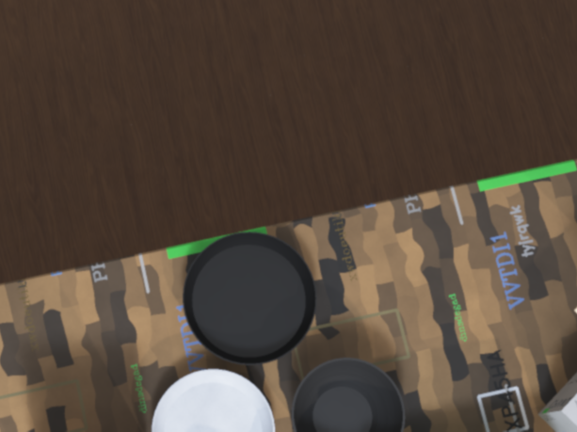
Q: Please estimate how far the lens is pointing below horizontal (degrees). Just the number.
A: 77
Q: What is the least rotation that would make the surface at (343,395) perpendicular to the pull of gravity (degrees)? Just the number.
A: 0
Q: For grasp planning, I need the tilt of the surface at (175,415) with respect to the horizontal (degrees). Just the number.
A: 0
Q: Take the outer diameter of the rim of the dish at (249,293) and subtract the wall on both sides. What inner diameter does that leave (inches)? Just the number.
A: 4.4
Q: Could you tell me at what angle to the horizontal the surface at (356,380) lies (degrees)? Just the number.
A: 51
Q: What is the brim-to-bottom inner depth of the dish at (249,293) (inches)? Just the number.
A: 0.7
